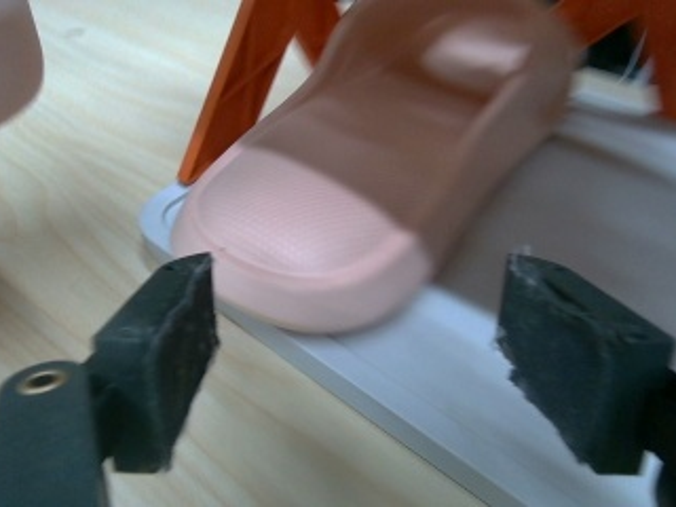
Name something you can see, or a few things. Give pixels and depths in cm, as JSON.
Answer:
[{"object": "orange legs", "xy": [248, 85], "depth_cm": 20.2}]

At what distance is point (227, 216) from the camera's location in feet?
0.48

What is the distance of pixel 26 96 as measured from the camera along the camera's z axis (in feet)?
0.36

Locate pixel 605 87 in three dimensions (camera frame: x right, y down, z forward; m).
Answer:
(0.177, -0.110, 0.310)

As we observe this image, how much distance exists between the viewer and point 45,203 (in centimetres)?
20.3

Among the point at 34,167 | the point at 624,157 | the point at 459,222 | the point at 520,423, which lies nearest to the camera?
the point at 520,423

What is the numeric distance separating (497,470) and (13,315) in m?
0.17

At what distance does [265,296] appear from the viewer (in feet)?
0.45

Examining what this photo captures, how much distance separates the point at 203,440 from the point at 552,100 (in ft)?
0.70

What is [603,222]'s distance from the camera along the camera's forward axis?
0.673ft

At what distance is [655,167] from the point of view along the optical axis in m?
0.24

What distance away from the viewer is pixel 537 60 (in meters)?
0.19

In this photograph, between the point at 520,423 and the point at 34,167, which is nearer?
the point at 520,423

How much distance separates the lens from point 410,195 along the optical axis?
16.2 cm

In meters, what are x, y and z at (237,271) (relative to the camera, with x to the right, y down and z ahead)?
(-0.031, 0.005, 0.139)

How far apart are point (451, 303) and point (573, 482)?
0.211 ft

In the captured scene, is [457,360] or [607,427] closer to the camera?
[607,427]

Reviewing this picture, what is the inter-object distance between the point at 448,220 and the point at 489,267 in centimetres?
2.7
